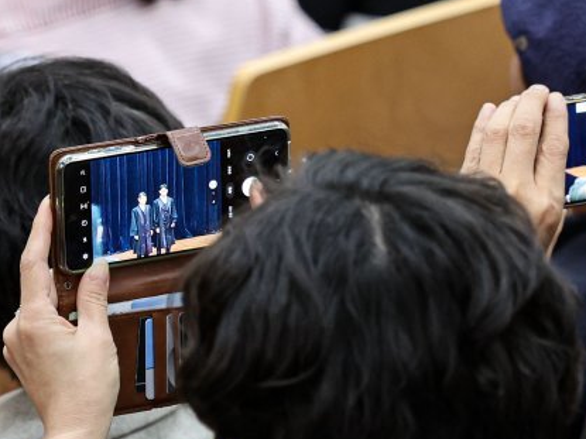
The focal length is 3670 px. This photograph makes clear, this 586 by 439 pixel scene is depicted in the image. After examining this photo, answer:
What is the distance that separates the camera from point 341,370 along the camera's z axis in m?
2.37

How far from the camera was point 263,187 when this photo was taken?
275 centimetres

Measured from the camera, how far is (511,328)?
2416 millimetres

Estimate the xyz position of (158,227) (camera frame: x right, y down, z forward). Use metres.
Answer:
(-0.12, 0.01, 3.17)

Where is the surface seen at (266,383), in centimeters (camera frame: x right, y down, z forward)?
(-2, 11, 241)

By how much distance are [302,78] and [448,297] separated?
7.94ft

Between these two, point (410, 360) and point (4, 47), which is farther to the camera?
point (4, 47)

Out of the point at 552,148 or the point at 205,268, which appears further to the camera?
the point at 552,148

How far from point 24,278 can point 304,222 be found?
0.66 metres

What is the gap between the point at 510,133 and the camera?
3272 mm

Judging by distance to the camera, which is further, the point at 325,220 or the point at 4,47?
the point at 4,47

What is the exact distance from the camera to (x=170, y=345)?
10.4ft

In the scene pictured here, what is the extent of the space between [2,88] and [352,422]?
4.38 ft

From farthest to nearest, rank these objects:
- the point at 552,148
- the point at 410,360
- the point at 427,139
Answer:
1. the point at 427,139
2. the point at 552,148
3. the point at 410,360

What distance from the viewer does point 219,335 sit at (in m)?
2.46

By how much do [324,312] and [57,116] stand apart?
1192 millimetres

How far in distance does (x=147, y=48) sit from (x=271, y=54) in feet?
0.64

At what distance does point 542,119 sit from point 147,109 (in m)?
0.54

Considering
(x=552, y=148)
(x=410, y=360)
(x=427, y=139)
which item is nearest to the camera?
(x=410, y=360)

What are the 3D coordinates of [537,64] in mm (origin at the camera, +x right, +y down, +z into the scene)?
(282, -179, 4260)

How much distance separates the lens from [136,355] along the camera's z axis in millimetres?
3148

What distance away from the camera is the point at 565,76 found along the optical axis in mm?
4177

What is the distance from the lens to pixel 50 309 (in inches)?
121
